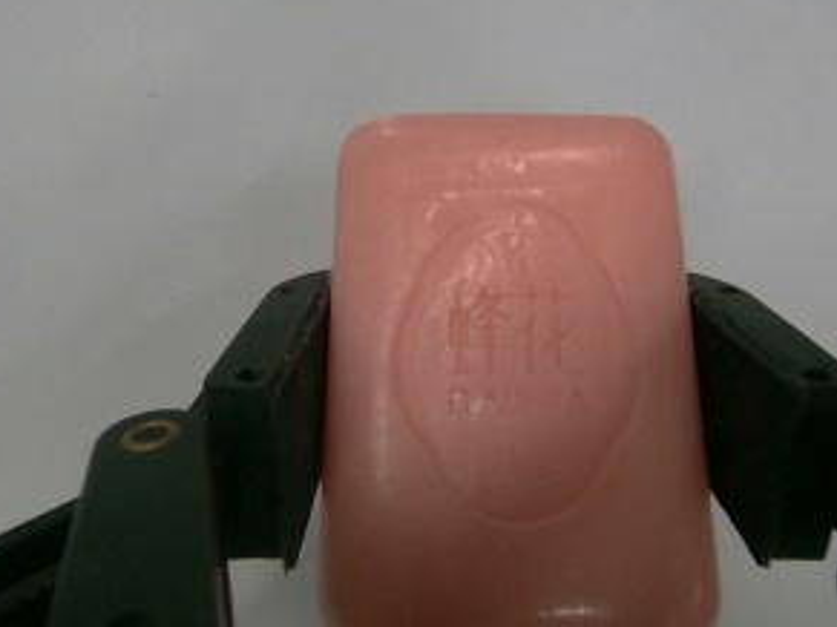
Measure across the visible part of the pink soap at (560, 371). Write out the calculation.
True span ≈ 4.8 cm
Edge pixels: (332, 371), (691, 371)
Span in the image = 691 - 332 = 359 px
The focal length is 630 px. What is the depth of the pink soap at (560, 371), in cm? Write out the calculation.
Distance = focal length × true span / span in the image = 630 × 4.8 / 359 = 8.4 cm
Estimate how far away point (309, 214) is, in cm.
13.9
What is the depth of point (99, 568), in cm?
4.9
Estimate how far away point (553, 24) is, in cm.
15.6
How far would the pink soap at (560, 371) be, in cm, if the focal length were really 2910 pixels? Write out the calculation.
Distance = focal length × true span / span in the image = 2910 × 4.8 / 359 = 38.9 cm
